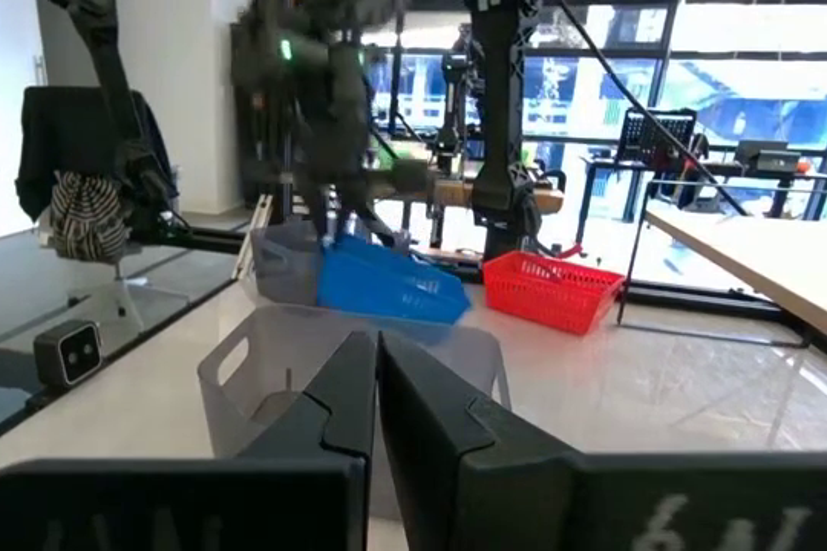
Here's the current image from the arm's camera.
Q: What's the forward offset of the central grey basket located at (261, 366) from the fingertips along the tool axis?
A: 279mm
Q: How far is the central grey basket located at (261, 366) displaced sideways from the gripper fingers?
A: left 80mm
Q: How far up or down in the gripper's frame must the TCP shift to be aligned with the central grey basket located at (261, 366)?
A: down 166mm
